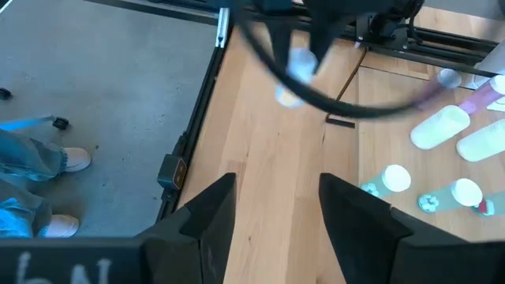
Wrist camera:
Say the depth of the pink bottle at (490, 93). In centimeters, please. Leave out the unit.
33
How far is the white cap at (397, 180) beyond where the jaws currently end, along the gripper axis? In centimeters, please. Leave out the unit.
13
Identify whether the white cap at (397, 180) is left or right of the gripper in the image.
right
Lateral offset, tool tip to the pink bottle at (490, 93)? In centimeters, please.
30 right
